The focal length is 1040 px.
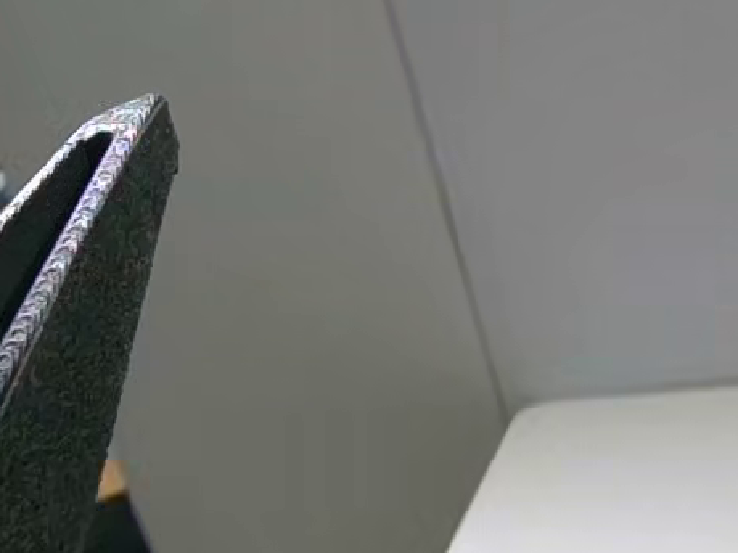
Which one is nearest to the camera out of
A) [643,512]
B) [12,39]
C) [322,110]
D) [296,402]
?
[643,512]

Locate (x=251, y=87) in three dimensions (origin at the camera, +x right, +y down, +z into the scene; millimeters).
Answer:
(-90, -149, 822)

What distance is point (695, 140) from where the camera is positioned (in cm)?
69.9

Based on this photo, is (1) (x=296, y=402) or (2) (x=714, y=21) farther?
(1) (x=296, y=402)

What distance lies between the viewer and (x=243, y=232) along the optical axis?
893mm

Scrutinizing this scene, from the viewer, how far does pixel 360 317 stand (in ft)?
2.910

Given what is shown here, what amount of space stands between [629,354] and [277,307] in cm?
30.5

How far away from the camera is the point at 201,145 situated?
867mm

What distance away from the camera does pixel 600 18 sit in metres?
0.686

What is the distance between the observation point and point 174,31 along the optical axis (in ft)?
2.710

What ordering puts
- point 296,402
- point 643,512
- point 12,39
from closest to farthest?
point 643,512
point 12,39
point 296,402

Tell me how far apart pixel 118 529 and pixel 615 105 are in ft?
3.064

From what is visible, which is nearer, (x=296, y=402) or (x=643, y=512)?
(x=643, y=512)

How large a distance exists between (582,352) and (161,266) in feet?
1.240

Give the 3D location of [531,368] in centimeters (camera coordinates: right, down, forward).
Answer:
(13.3, 7.3, 84.1)

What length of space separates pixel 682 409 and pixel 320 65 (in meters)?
0.370

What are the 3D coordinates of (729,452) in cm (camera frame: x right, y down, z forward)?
(23.8, 11.6, 67.4)

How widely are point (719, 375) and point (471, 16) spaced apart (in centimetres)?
32.8

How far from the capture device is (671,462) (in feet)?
2.258

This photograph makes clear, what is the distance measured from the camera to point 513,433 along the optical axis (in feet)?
2.580

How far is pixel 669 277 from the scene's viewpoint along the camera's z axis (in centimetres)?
75.5

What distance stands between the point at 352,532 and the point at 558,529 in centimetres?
37.2
